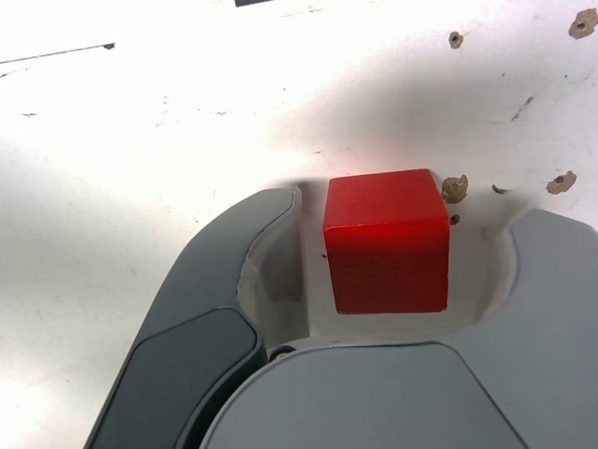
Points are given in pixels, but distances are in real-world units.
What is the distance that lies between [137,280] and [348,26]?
16.2 cm

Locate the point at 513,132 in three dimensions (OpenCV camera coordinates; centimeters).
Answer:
(8.1, -3.5, 13.5)

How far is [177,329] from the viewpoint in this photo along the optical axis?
0.074 metres

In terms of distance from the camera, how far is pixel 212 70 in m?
0.138

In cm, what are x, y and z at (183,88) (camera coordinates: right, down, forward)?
(-4.4, -5.4, 14.3)

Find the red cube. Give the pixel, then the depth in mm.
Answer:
[385,242], 120 mm

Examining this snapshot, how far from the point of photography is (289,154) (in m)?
0.151

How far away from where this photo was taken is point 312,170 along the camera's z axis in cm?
15.3

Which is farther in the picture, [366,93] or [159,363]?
[366,93]

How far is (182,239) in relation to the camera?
18.1 centimetres

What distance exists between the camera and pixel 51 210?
0.599 ft

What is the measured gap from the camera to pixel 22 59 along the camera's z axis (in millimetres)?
145

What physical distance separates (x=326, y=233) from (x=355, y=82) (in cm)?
5.7

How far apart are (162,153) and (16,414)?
0.943 ft

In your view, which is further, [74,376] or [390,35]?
[74,376]

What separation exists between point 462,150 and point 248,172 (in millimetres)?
87

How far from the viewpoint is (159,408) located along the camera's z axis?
0.060 metres

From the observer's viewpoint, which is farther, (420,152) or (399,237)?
(420,152)
